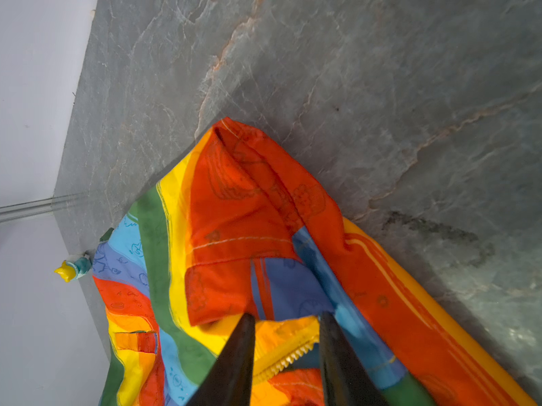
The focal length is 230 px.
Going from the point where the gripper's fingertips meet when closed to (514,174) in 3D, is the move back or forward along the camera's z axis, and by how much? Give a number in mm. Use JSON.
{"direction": "back", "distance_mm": 21}

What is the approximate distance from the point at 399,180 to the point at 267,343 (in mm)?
92

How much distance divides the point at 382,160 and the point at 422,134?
0.018 metres

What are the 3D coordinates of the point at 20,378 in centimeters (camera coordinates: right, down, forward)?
(-59.9, 39.5, 60.5)

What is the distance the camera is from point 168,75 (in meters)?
0.189

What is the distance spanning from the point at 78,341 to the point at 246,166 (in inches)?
32.99

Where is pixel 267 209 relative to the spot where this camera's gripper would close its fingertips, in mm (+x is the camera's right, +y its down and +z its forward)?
(-7, -45, 16)

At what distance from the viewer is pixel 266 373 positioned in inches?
4.26

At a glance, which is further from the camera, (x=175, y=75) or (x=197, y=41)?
(x=175, y=75)

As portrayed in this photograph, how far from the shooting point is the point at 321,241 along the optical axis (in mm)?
108

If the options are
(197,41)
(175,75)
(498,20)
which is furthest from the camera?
(175,75)

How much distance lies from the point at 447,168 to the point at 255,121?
0.104 meters

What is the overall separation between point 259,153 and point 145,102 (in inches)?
6.46

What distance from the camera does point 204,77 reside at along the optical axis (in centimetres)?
16.3

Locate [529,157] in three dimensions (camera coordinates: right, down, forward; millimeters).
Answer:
(88, -14, 71)

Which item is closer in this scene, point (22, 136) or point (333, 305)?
point (333, 305)

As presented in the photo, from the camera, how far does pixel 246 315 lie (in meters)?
0.092

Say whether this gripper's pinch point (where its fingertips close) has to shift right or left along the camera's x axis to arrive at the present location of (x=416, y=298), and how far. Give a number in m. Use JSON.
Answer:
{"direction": "right", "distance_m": 0.056}

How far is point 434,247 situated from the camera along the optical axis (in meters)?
0.096

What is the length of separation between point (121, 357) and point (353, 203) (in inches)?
16.70

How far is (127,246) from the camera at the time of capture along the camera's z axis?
248 mm

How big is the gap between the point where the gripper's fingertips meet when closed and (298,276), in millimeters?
19

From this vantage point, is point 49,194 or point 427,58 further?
point 49,194

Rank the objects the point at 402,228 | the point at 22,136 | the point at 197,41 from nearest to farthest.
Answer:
the point at 402,228 < the point at 197,41 < the point at 22,136

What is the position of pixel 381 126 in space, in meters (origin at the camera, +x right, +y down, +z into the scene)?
(0.050, -0.032, 0.098)

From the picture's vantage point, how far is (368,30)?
0.092 meters

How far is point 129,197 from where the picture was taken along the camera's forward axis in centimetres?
30.2
